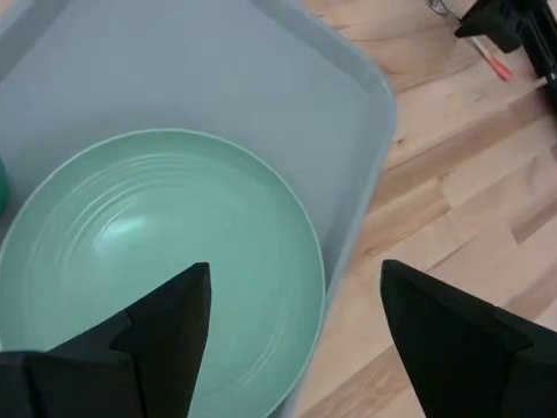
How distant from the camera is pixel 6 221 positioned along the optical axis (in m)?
0.277

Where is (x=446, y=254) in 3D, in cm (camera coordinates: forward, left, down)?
(45.5, -19.9, 5.5)

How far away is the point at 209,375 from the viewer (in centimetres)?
31.5

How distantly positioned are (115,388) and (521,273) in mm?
568

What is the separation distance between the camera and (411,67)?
19.50 inches

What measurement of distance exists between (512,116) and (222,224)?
0.473 m

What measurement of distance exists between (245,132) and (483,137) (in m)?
0.347

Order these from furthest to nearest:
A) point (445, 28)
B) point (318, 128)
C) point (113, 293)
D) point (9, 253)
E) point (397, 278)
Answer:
point (445, 28) > point (318, 128) > point (113, 293) > point (9, 253) > point (397, 278)

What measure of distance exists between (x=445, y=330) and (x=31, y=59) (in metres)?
0.366

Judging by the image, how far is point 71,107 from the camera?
0.313 meters

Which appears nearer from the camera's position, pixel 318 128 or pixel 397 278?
pixel 397 278

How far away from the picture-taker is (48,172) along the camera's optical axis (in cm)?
29.7

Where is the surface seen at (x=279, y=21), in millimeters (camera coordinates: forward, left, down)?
(416, 0, -207)

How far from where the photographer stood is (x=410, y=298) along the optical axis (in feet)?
0.296

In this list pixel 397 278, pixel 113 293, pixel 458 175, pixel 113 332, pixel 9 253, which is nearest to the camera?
pixel 113 332

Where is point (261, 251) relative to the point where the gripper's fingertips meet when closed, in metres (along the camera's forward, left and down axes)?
(0.248, 0.021, 0.020)

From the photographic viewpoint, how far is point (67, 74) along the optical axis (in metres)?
0.317

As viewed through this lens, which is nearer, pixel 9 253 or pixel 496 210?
pixel 9 253

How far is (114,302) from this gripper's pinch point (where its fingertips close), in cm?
23.9

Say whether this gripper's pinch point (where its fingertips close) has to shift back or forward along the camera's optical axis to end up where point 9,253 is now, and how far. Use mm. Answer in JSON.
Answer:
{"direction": "forward", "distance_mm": 140}

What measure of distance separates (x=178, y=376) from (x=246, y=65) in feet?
1.201

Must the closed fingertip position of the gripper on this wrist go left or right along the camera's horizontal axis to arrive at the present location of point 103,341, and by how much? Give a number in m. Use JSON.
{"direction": "left", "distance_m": 0.034}

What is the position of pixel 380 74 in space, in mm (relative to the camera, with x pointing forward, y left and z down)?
(438, -116, -154)

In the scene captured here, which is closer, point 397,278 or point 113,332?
point 113,332

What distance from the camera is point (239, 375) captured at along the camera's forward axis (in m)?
0.323

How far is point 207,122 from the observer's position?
14.28 inches
